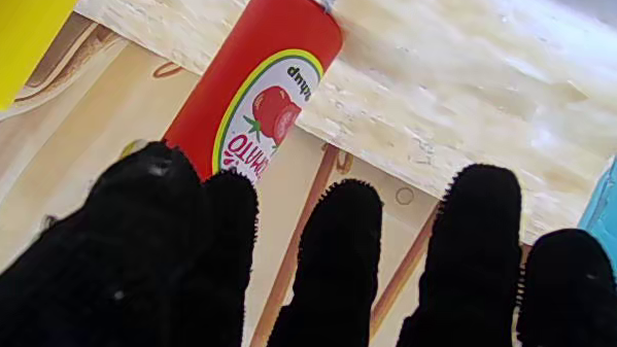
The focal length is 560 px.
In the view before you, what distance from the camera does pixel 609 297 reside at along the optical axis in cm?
11.7

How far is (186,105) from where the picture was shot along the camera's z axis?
0.24 m

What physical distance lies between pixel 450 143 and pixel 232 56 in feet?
0.44

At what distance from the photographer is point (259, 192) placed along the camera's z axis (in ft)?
1.61

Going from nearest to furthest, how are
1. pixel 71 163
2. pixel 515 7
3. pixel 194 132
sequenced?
pixel 515 7 → pixel 194 132 → pixel 71 163

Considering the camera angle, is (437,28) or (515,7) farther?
(437,28)

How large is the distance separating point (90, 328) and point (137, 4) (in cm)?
37.4

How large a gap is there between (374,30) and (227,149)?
78mm

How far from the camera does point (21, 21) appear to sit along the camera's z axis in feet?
1.04

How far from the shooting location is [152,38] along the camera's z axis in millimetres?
466

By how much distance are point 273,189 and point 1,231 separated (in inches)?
9.66

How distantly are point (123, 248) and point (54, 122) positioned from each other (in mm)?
481

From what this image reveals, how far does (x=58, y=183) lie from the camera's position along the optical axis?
48.4 cm

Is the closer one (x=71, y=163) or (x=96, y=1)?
(x=96, y=1)

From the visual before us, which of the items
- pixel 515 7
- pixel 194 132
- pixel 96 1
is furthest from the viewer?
pixel 96 1

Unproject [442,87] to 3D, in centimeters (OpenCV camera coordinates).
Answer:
(5.7, -3.7, 25.5)

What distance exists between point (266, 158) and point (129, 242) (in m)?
0.18

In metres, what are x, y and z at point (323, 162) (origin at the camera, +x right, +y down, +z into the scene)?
(0.012, -0.009, 0.487)

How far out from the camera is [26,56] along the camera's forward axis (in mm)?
325

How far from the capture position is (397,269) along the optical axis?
46.0cm

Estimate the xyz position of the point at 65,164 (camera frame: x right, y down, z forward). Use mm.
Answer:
(-220, -9, 489)

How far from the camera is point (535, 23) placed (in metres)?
0.18

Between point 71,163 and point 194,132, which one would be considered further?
point 71,163
